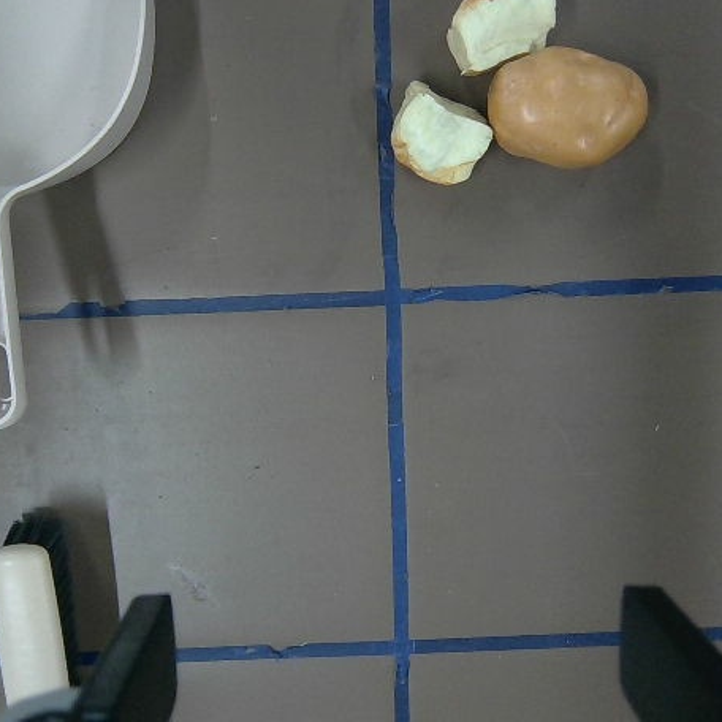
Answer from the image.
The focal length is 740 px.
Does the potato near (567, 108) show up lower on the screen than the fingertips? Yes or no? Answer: No.
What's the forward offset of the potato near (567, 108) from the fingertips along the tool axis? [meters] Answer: About 0.288 m.
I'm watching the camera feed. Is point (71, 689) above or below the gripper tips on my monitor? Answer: Below.
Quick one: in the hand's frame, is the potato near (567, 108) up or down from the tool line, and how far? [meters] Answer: Up: 0.163 m.
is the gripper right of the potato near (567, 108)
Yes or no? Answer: No.
